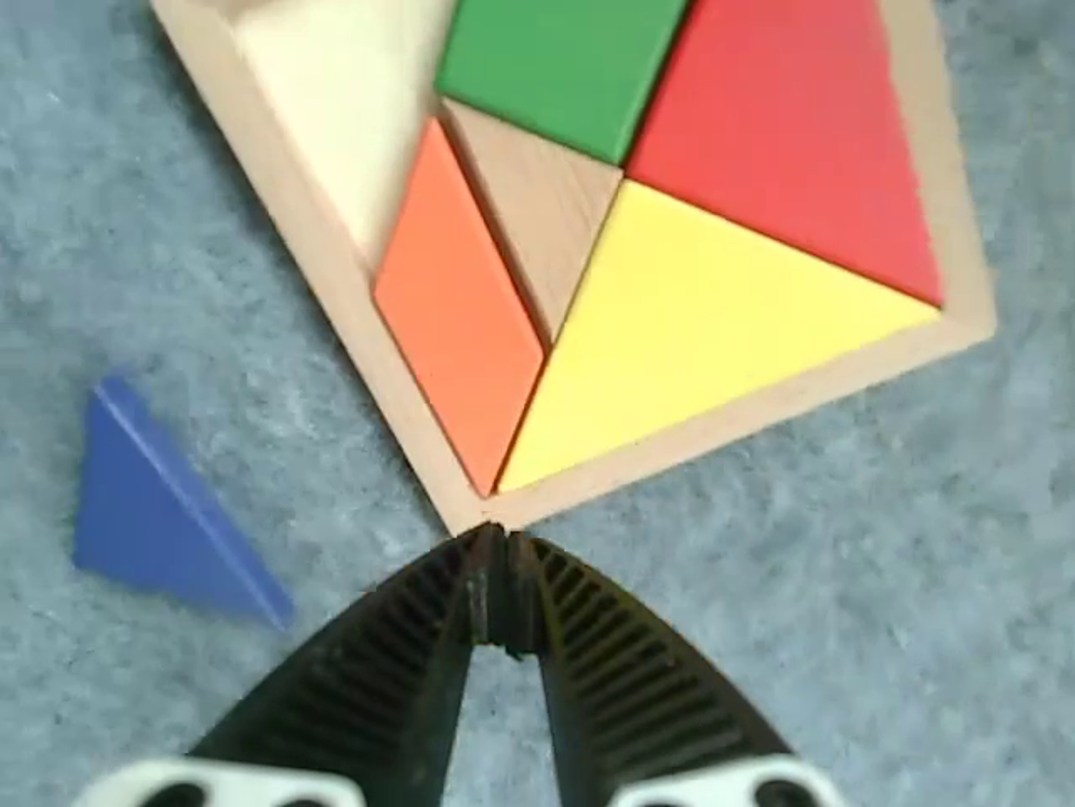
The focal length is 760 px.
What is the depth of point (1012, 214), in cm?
15.2
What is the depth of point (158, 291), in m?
0.15
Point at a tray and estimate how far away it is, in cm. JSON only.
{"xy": [755, 400], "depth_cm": 15.6}
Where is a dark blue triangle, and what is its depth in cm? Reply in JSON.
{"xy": [158, 511], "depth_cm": 15.7}
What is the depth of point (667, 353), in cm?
15.1
